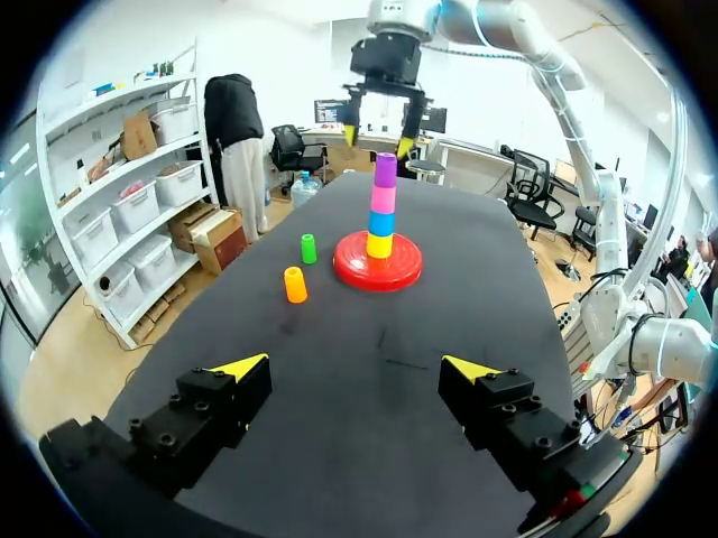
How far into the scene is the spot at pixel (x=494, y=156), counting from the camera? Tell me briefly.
Approximately 1.89 metres.
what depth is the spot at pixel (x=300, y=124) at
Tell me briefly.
Somewhere near 2.59 metres.
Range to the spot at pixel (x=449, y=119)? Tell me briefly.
Its depth is about 2.16 metres.
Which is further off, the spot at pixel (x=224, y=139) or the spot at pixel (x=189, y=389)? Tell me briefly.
The spot at pixel (x=224, y=139) is further away.
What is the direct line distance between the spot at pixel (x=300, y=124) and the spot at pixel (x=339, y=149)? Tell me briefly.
Roughly 1.00 metres.
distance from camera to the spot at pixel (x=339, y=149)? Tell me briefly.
Close to 2.18 metres.
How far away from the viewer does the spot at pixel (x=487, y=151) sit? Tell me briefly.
The camera is 1.99 metres from the spot at pixel (x=487, y=151).
